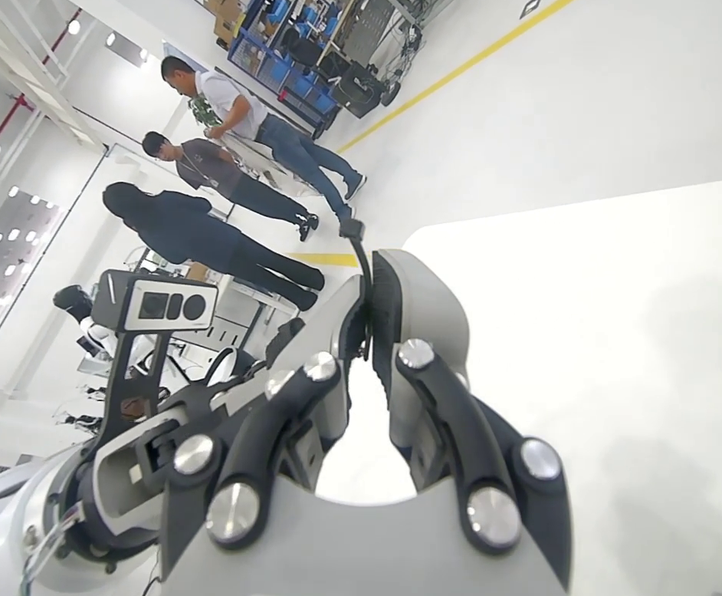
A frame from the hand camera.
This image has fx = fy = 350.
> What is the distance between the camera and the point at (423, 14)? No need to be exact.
350 centimeters
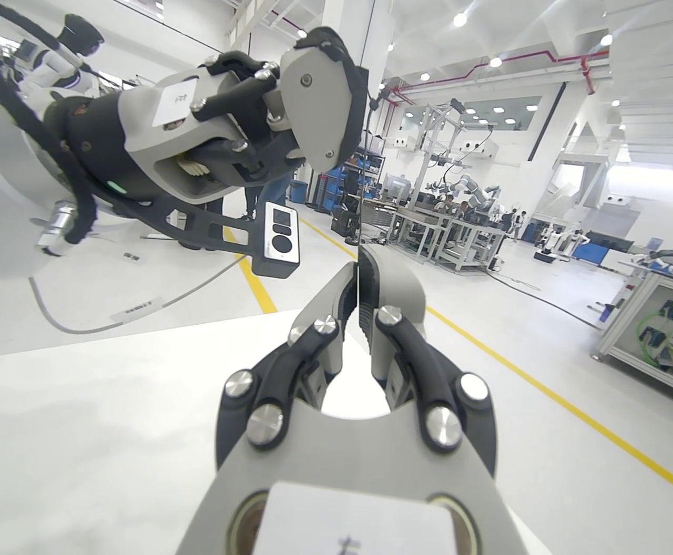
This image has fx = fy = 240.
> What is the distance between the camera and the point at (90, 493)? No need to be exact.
23 centimeters
